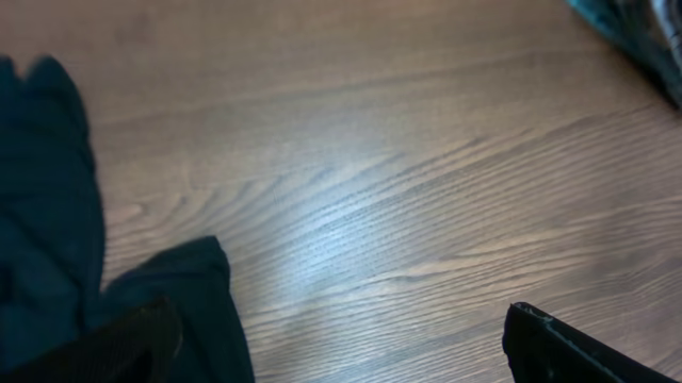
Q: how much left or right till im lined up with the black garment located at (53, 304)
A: From here, 23.1 cm left.
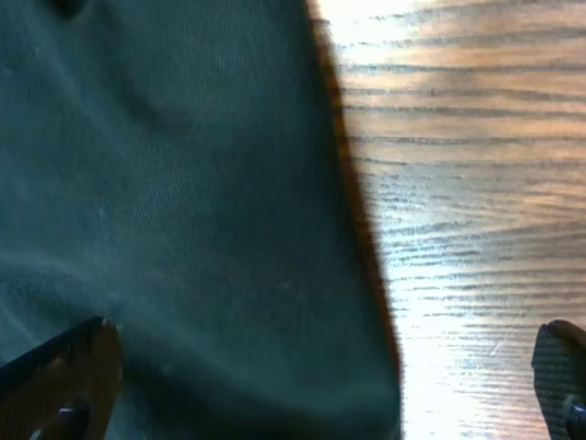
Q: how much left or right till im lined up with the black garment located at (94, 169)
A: From here, 7.1 cm left.
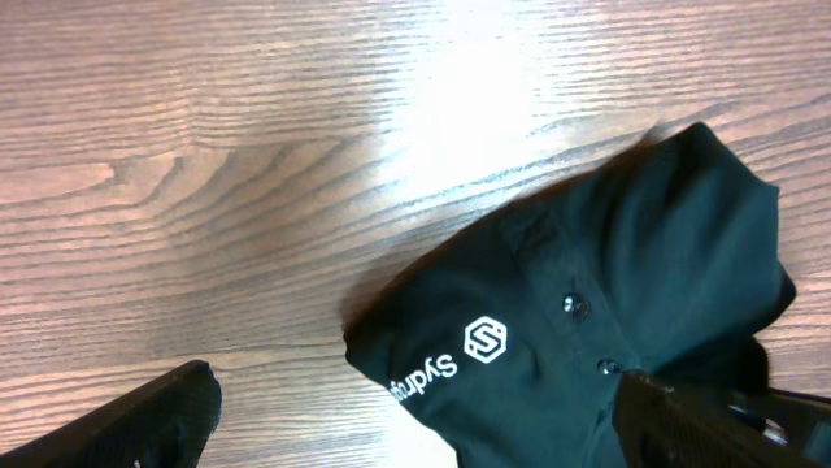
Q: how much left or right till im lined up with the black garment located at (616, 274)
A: From here, 11.5 cm right.
